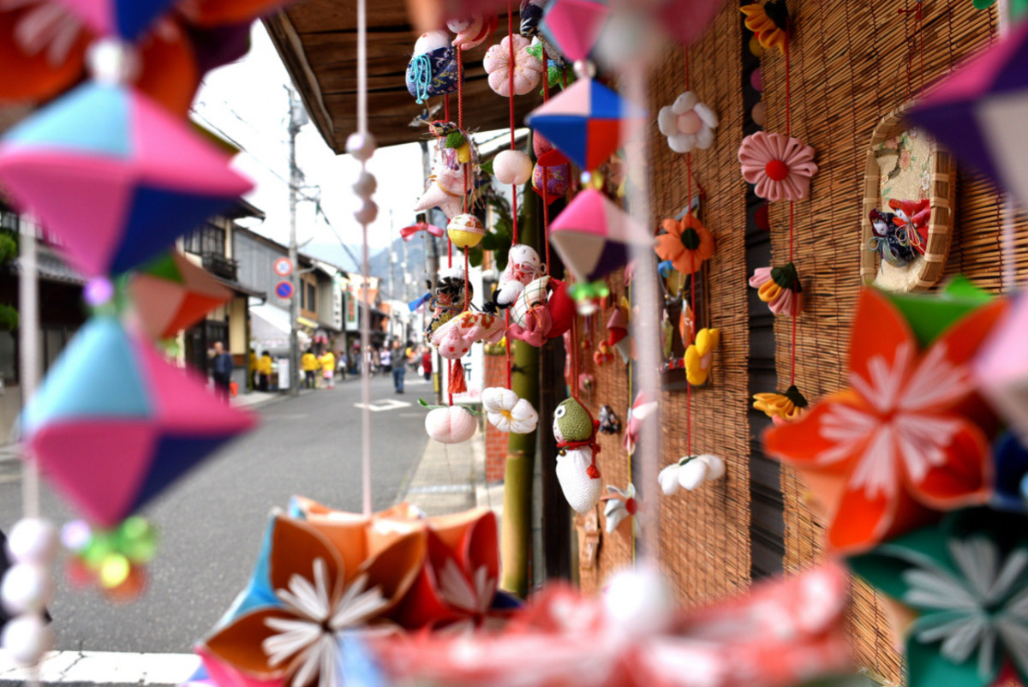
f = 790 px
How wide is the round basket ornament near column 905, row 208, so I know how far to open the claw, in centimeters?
About 11.6cm, judging by the image.

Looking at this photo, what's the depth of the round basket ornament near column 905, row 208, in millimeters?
The camera is 991mm from the round basket ornament near column 905, row 208.

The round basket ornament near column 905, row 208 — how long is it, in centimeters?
About 24.0cm.

